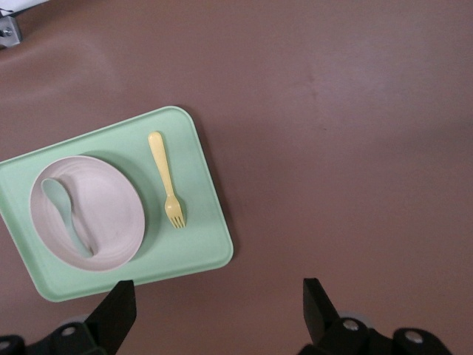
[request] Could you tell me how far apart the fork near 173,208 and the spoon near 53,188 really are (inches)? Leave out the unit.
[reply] 8
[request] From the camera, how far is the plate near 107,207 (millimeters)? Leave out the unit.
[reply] 473
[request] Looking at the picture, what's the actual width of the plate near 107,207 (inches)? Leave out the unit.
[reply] 8
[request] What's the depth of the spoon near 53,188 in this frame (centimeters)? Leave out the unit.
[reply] 46
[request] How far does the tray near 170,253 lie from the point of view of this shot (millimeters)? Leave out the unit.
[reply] 481
